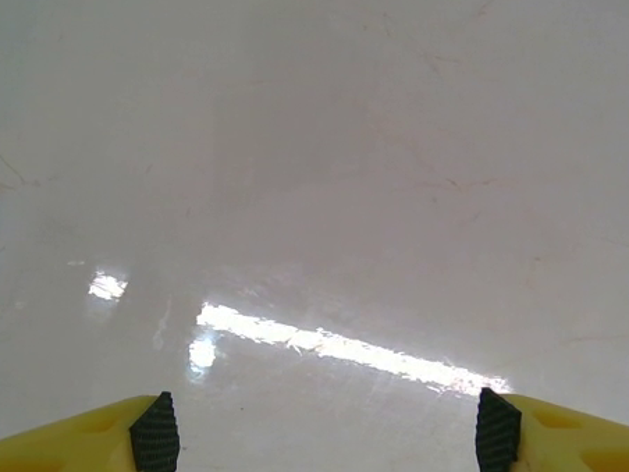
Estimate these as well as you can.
### What's the distance from my viewpoint to the surface at column 355, row 14?
[1] 0.137 meters [2] 0.195 meters
2

### From the camera, how far is the surface at column 451, row 429?
[1] 0.051 meters [2] 0.259 meters [3] 0.151 meters [4] 0.088 meters
2

### Would you say the surface at column 313, row 333 or the surface at column 297, row 27 is farther from the camera?
[1] the surface at column 313, row 333 [2] the surface at column 297, row 27
1

### What's the distance between the surface at column 355, row 14 and the surface at column 313, row 333?
[1] 0.077 meters [2] 0.027 meters [3] 0.045 meters [4] 0.130 meters
4

### For this image, determine the depth of the surface at column 150, row 352.
[1] 0.379 meters [2] 0.238 meters
2

